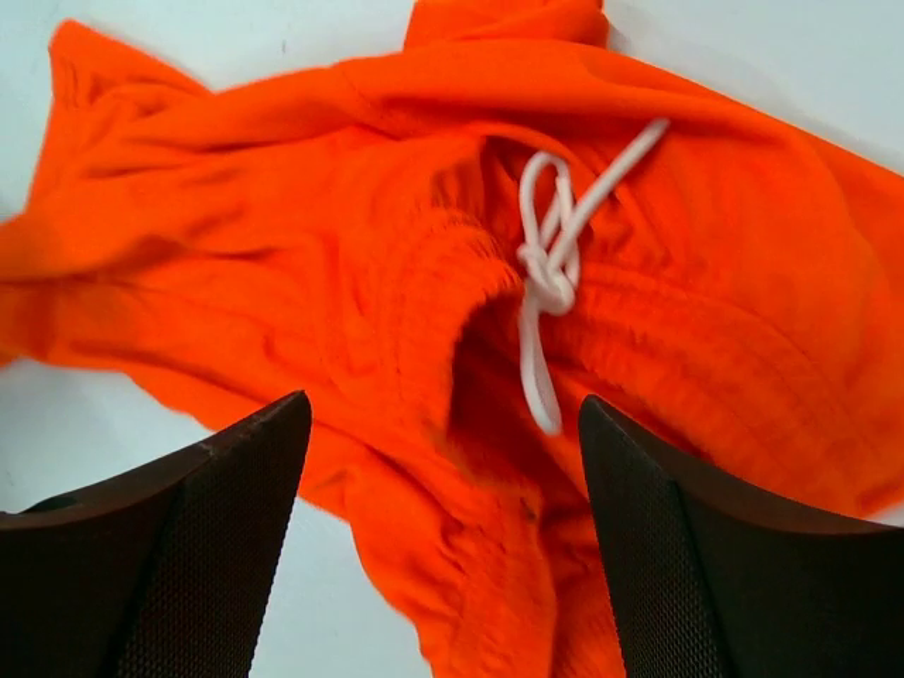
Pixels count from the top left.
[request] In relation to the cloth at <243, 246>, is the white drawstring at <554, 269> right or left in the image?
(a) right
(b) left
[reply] a
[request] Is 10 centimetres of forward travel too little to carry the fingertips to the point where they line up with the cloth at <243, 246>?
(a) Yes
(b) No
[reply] a
